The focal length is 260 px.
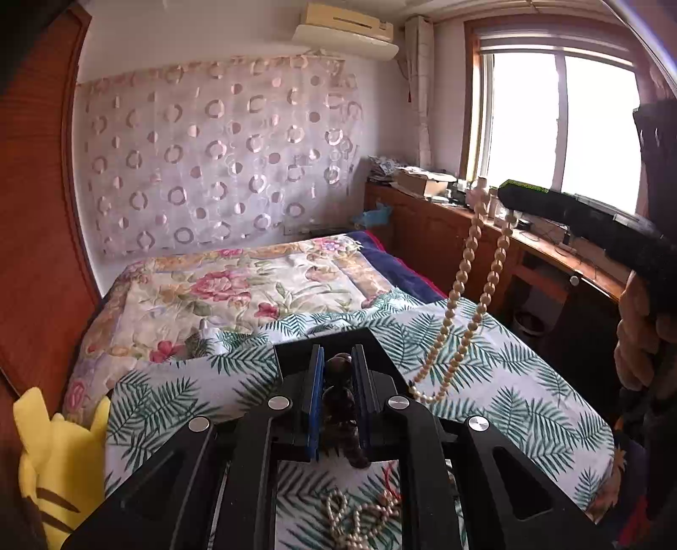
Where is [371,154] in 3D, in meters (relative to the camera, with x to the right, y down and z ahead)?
(0.295, -1.192, 2.098)

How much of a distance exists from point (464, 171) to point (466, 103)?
57.5 cm

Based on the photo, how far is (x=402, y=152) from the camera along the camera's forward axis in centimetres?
211.9

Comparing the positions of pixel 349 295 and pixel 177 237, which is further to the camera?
pixel 177 237

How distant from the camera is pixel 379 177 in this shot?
210.0 cm

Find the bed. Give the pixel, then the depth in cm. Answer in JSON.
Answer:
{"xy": [529, 406], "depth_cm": 27.7}

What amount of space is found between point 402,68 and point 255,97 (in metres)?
1.39

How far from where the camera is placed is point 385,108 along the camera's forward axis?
1.91m

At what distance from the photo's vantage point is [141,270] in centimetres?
101.7

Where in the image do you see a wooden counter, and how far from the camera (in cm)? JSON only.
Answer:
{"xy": [427, 220], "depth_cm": 167.1}

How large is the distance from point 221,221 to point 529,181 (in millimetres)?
2312

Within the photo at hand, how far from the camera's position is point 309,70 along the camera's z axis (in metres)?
1.50

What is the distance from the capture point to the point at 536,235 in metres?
1.22

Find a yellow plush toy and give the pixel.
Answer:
(59, 461)

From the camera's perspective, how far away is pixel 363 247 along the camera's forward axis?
143.4 centimetres

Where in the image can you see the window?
(563,123)

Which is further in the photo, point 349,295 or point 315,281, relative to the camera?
point 315,281

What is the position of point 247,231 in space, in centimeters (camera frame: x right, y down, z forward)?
(-73.0, -46.0, 198.3)

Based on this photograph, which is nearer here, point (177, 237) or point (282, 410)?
point (282, 410)

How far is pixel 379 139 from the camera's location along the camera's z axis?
6.723 feet

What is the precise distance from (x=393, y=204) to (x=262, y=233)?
42.59 inches
